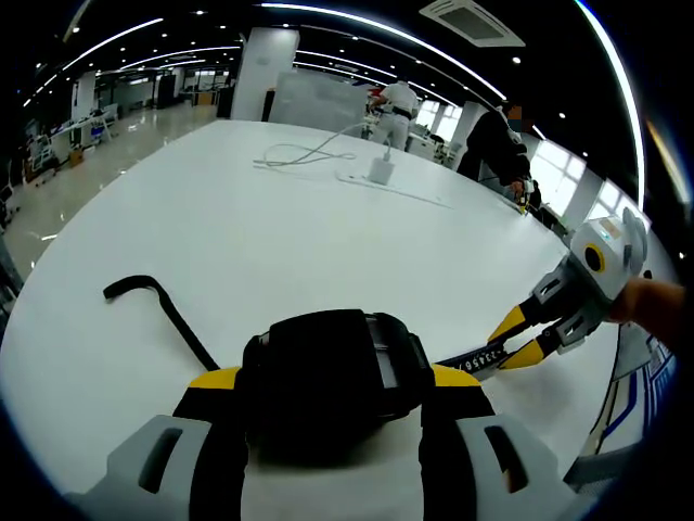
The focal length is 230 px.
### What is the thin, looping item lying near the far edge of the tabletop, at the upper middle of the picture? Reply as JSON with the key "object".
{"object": "white cable"}

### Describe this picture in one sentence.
A gripper with yellow-tipped fingers holds a black object over a white table, while a second gripper on the right grasps a dark strip with white numbers, and people stand in the large room behind.

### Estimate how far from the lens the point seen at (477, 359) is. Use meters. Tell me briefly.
The point seen at (477, 359) sits about 0.168 m away.

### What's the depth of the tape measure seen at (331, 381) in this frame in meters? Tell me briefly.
Roughly 0.068 m.

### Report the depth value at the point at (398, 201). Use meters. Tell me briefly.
Roughly 0.428 m.

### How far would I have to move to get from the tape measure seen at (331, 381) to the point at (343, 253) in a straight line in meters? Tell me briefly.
Straight line: 0.193 m.

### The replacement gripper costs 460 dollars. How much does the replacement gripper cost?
460 dollars

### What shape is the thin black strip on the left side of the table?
It is long and narrow, with a hook-like bend at its far end.

